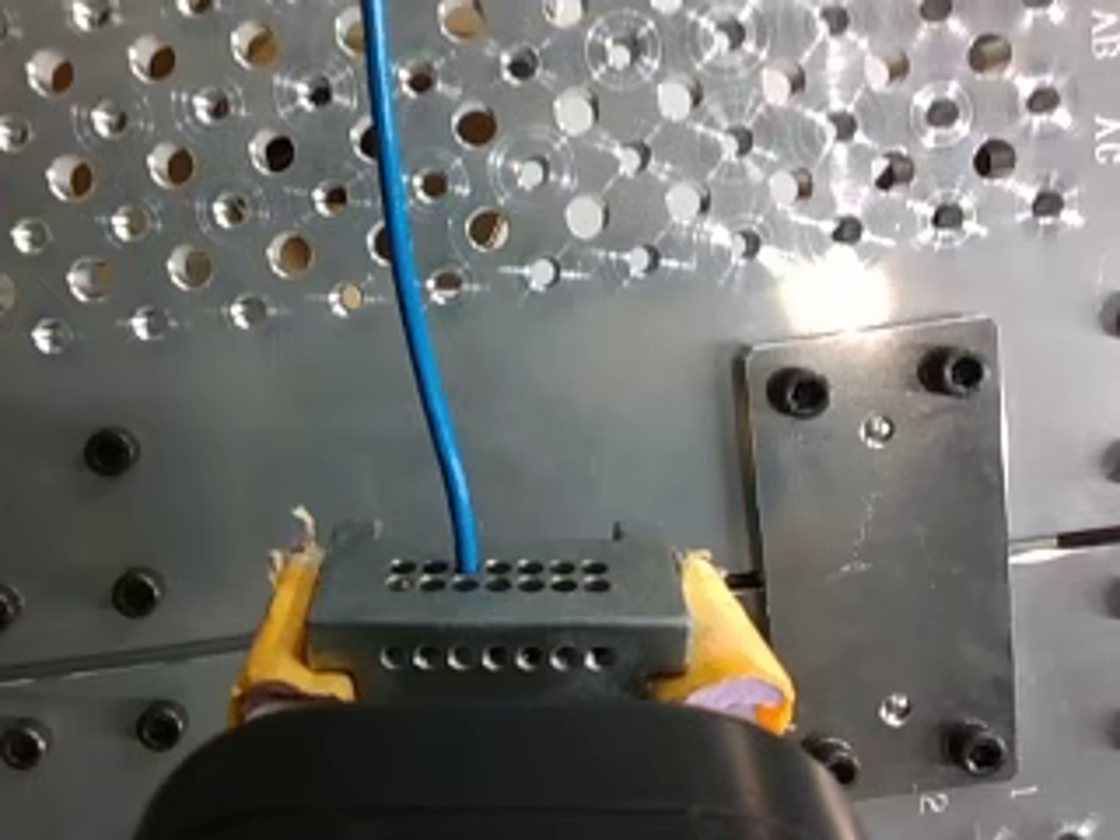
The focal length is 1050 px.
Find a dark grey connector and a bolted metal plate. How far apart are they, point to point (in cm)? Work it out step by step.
Dark grey connector: at (498, 582), depth ≈ 11.7 cm
Bolted metal plate: at (869, 526), depth ≈ 21.7 cm
Offset in the image plane ≈ 7.8 cm
Depth offset = 21.7 - 11.7 = 10.0 cm
Straight-line distance = √(offset in the image plane² + depth offset²) = √(7.8² + 10.0²) = 12.7 cm
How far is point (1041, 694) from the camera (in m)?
0.228
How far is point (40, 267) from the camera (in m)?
0.211
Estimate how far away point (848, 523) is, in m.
0.217
